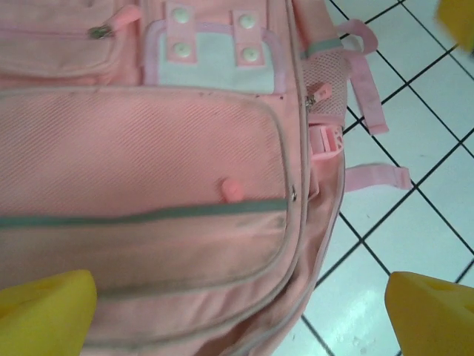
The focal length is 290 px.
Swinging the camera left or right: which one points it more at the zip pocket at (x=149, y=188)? left
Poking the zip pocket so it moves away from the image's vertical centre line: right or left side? right
